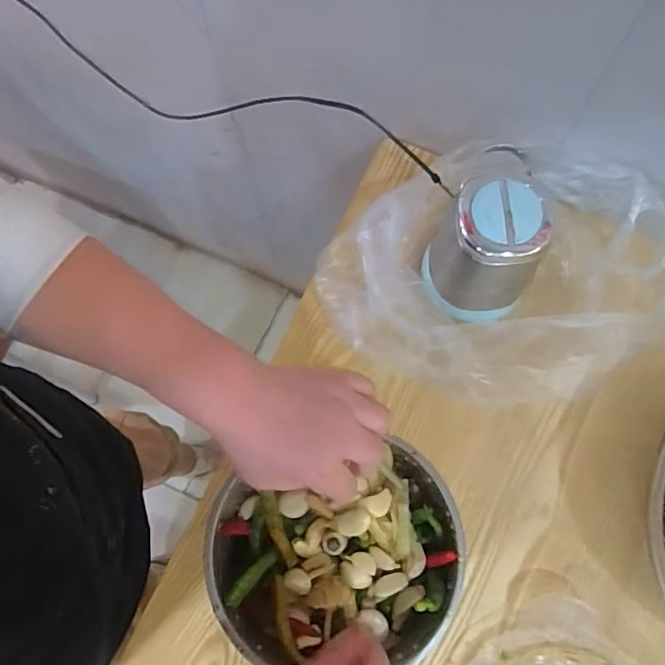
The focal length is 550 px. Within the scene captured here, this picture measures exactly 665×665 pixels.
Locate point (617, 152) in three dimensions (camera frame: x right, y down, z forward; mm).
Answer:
(274, -173, 533)

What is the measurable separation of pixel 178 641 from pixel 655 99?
0.649 meters

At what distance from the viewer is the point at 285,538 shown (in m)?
0.430

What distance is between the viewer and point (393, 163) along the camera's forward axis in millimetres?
633

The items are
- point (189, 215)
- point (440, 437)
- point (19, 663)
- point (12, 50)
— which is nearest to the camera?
point (19, 663)

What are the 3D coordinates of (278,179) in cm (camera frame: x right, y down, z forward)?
(-8.7, -24.9, 90.3)

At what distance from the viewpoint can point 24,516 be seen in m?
0.258

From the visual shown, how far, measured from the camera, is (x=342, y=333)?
568mm

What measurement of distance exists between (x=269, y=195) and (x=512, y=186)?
0.604 metres

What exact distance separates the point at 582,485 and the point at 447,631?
0.188 metres

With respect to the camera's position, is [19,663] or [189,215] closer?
[19,663]

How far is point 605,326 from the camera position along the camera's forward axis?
46.4 centimetres

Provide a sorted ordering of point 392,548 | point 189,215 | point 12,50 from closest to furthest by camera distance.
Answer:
1. point 392,548
2. point 12,50
3. point 189,215

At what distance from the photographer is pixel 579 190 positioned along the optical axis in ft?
1.836

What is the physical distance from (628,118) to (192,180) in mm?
776

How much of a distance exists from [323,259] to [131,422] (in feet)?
1.822

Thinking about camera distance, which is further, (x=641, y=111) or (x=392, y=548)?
(x=641, y=111)

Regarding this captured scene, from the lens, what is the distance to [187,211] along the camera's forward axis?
1209 mm

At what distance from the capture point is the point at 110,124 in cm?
99.8

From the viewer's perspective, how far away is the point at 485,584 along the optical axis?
0.511 m

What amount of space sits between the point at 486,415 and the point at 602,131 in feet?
0.956

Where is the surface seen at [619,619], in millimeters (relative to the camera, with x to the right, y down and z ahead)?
(265, 265, 499)

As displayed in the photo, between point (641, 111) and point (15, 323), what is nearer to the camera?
point (15, 323)
